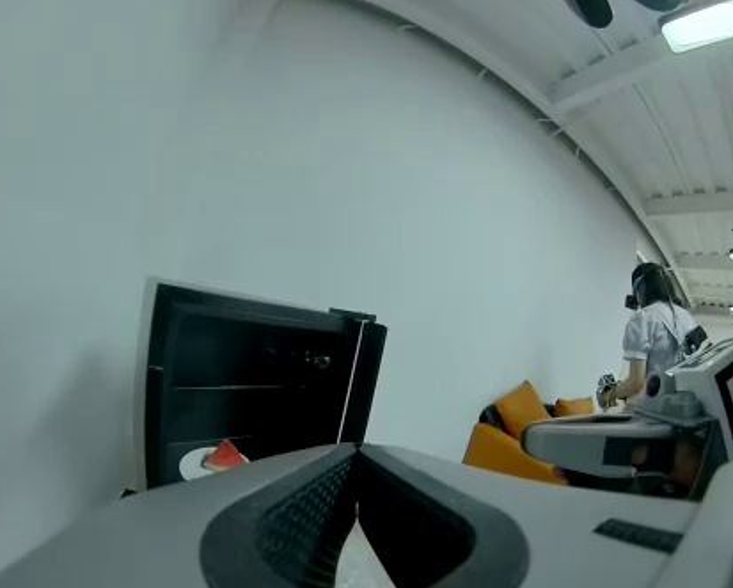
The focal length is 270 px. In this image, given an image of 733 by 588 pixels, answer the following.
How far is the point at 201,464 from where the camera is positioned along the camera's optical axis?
0.442m

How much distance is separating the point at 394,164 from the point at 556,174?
137.6cm

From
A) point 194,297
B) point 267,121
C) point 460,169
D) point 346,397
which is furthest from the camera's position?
point 460,169

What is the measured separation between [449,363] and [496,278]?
0.535m

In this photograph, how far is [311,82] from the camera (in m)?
1.004

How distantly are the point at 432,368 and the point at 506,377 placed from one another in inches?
22.26

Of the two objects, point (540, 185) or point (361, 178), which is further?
point (540, 185)

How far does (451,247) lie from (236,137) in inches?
41.99

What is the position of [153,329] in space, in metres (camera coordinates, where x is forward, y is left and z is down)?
(0.295, 0.282, 0.045)

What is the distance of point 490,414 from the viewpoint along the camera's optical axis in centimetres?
136.5

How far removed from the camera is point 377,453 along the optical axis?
0.095 meters

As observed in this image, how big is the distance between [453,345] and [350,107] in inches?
48.43

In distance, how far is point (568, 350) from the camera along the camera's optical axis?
1718 mm

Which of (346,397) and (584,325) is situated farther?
(584,325)

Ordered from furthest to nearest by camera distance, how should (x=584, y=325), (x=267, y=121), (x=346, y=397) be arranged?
(x=584, y=325), (x=267, y=121), (x=346, y=397)

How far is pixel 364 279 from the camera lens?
111.5 centimetres

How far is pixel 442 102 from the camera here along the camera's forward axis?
1.262 meters

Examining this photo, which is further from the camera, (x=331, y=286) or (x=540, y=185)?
(x=540, y=185)

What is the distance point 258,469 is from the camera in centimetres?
7.8

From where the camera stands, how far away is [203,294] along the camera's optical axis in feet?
1.129

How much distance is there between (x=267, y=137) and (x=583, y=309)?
7.793 feet

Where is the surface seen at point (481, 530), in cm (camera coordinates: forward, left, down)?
(4.7, -2.8, 5.5)

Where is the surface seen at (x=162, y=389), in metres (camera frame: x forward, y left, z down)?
(0.294, 0.275, 0.128)
